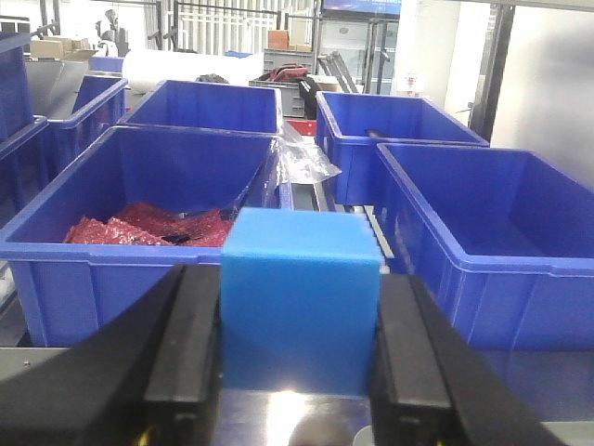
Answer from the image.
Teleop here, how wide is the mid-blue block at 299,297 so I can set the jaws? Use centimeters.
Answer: Close to 3.3 cm.
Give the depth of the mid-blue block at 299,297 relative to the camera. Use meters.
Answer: About 0.095 m.
